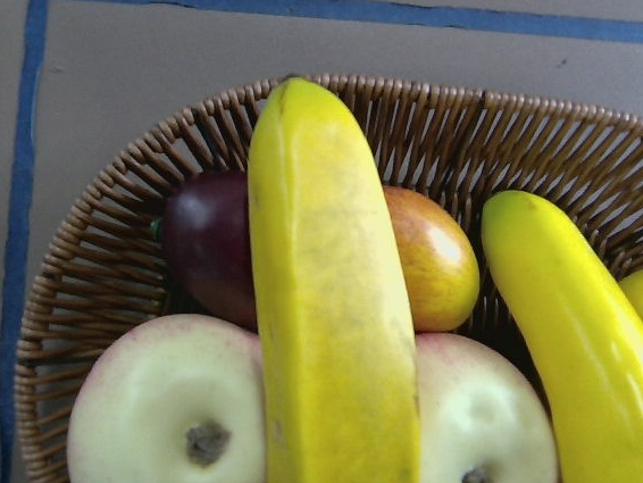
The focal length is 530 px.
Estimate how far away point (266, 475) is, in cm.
15.8
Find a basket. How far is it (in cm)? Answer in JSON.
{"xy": [457, 144], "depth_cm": 21.1}
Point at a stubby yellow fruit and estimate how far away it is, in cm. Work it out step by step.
Location: (439, 261)
Opposite edges: (424, 195), (453, 329)
Apparent size = sqrt((453 - 424)^2 + (329 - 195)^2) = 137 px
Physical size ≈ 5.0 cm
Distance = focal length * physical size / apparent size = 530 * 5.0 / 137 = 19.3 cm
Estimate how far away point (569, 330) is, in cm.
16.8
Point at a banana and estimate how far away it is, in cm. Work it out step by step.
Location: (333, 305)
Opposite edges: (256, 304), (407, 295)
Apparent size = sqrt((407 - 256)^2 + (304 - 295)^2) = 151 px
Physical size ≈ 4.2 cm
Distance = focal length * physical size / apparent size = 530 * 4.2 / 151 = 14.7 cm
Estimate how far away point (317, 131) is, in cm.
14.9
